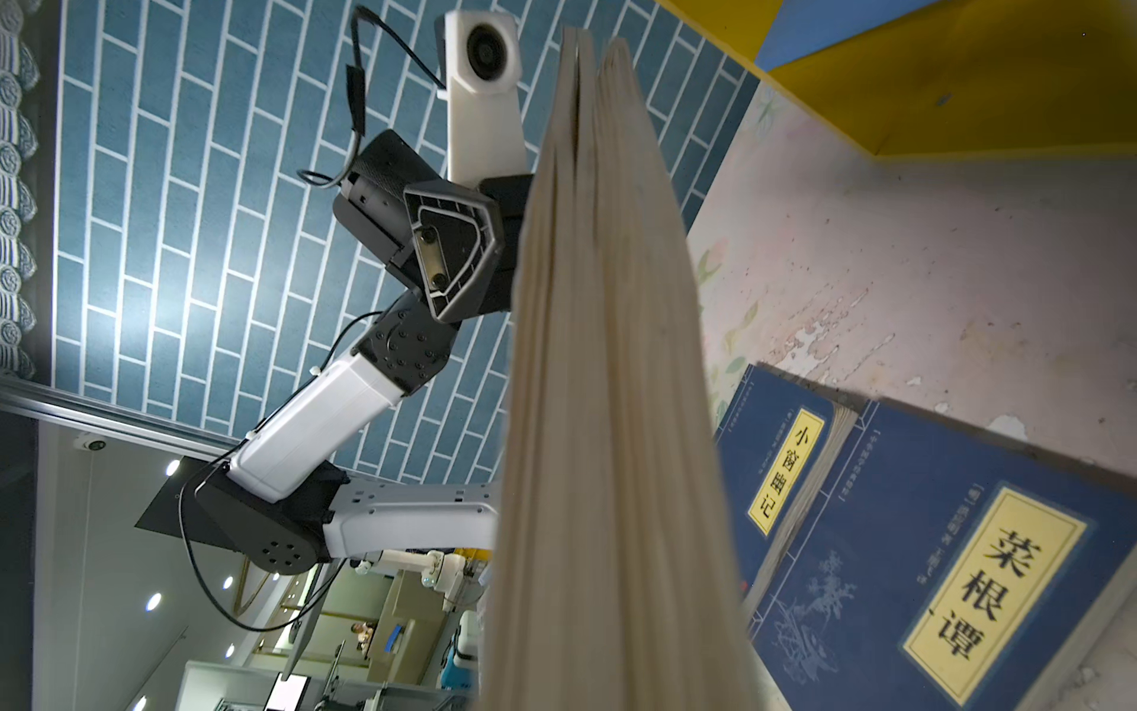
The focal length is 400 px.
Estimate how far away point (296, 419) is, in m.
0.324
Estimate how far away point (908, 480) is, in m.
0.232
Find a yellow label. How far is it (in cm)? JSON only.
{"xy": [1024, 537], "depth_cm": 18.0}
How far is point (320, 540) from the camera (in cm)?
37.7
